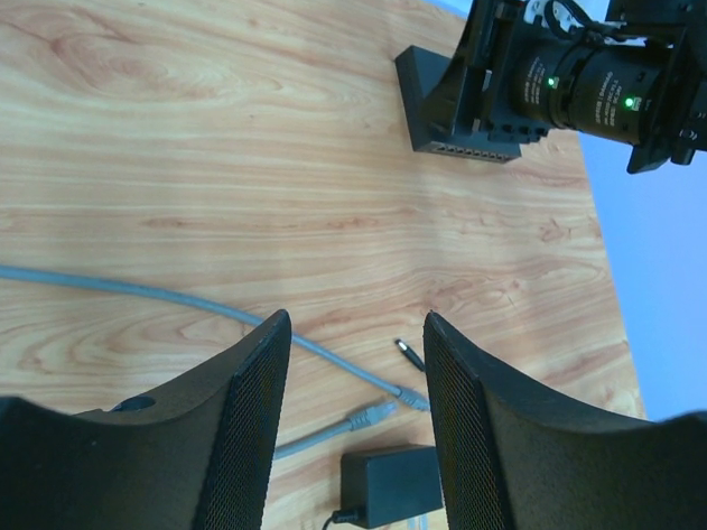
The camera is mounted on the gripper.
The spot at pixel [430, 152] sits deeper in the scene than the spot at pixel [331, 459], by 13.9cm.
In the comparison between the spot at pixel [401, 231] and the spot at pixel [17, 389], the closer to the camera is the spot at pixel [17, 389].
From where the picture was taken, the spot at pixel [336, 285] is about 34.1cm away.
From the viewpoint of this photo, the spot at pixel [575, 152] is 66.2cm away.
In this image, the depth of the spot at pixel [594, 183] is roughly 70.5cm.
